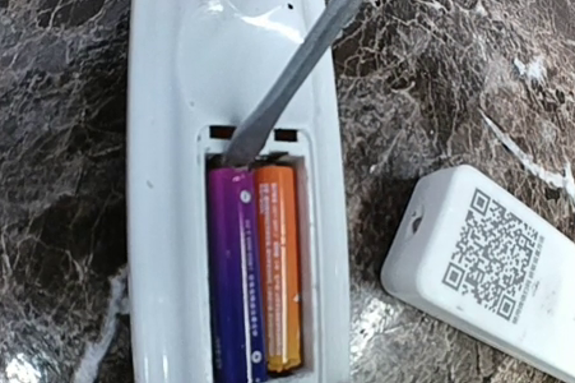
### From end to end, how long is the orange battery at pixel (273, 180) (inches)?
Measured along its longest side, the orange battery at pixel (273, 180) is about 1.7 inches.

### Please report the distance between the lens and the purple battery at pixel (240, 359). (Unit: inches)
The purple battery at pixel (240, 359) is at a depth of 3.1 inches.

